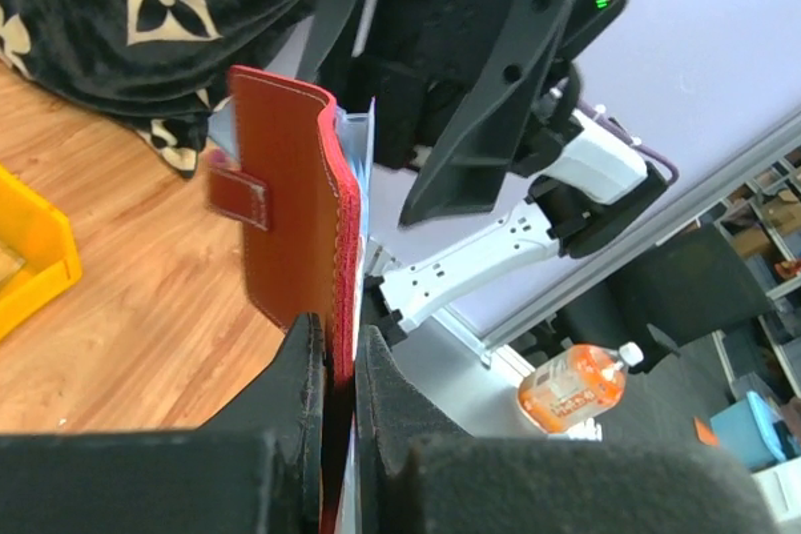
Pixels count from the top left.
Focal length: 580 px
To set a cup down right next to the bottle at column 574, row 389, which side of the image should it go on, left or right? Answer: Right
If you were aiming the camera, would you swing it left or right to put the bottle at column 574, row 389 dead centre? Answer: Right
